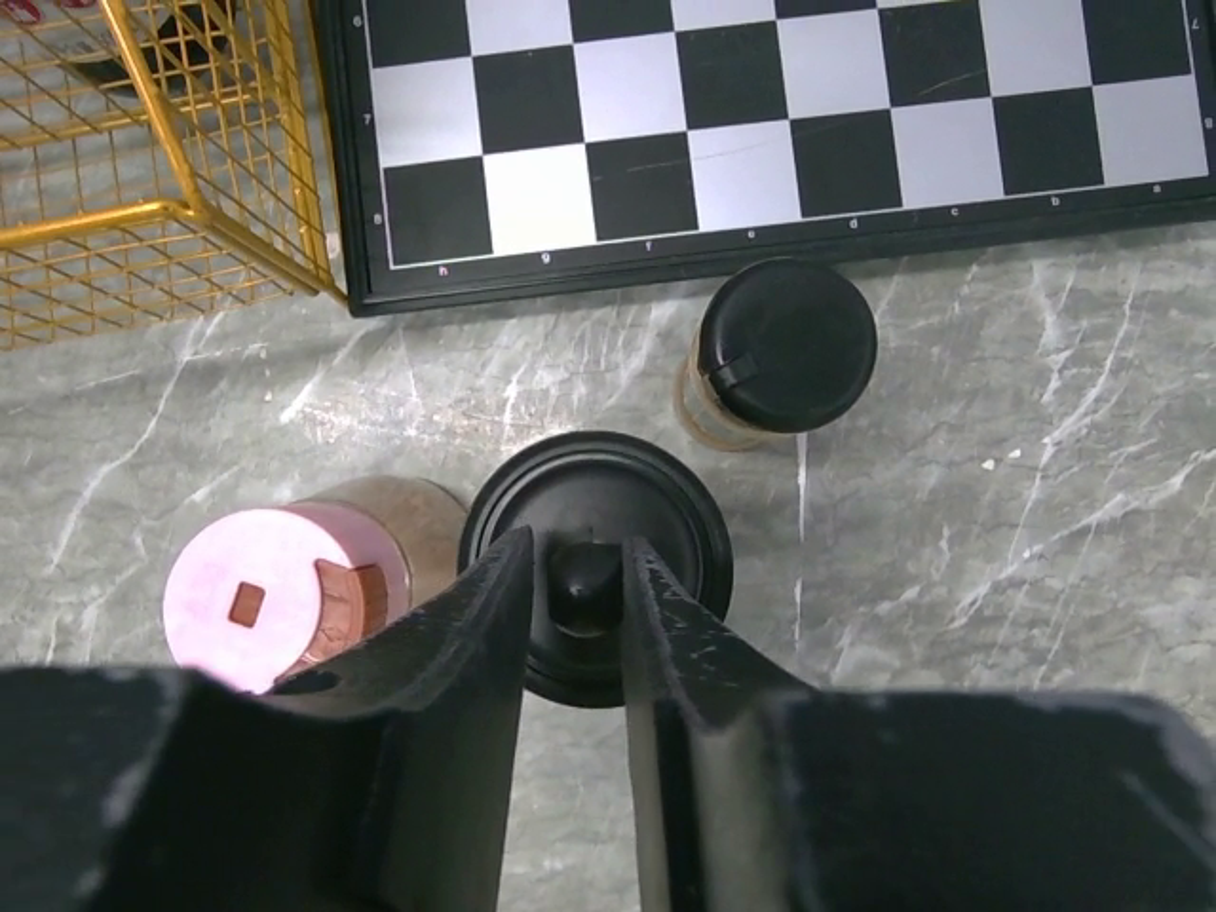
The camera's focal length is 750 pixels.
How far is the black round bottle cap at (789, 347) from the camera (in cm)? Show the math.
Real span ~ 4.0 cm
Edge pixels: (704, 321), (871, 373)
Apparent span = sqrt((871 - 704)**2 + (373 - 321)**2) = 175 px
Depth = focal length * real span / apparent span = 750 * 4.0 / 175 = 17.1 cm
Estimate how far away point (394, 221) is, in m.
0.26
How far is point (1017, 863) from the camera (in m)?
0.03
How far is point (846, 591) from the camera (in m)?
0.27
